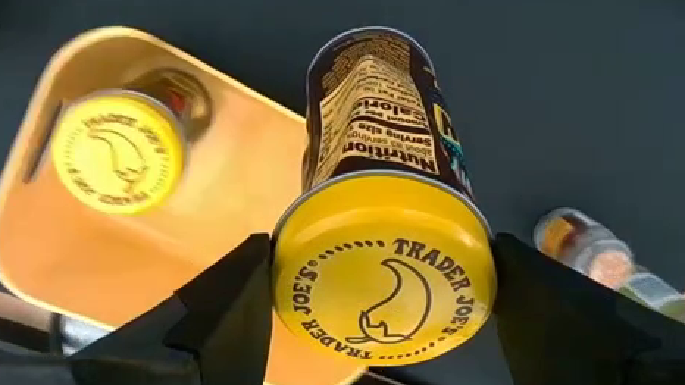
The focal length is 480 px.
1. Need to know if pixel (27, 143) is further from the camera than pixel (369, 24). Return JSON.
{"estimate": false}
2. Now determine: pixel (205, 278) or pixel (8, 250), which is farther from the camera? Return JSON.
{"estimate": "pixel (8, 250)"}
3. How far does the camera sit from pixel (282, 360)? [cm] A rough figure will do. Return JSON.
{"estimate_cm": 28}
4. What is the distance between the camera and pixel (360, 259)? [cm] A rough figure will do. Return JSON.
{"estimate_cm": 9}
5. Pixel (352, 53) is how far from pixel (360, 259)? [cm] A rough figure will do. Return JSON.
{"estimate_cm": 9}
6. what depth is pixel (352, 53) at
[cm] A rough figure will do. Return JSON.
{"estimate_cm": 15}
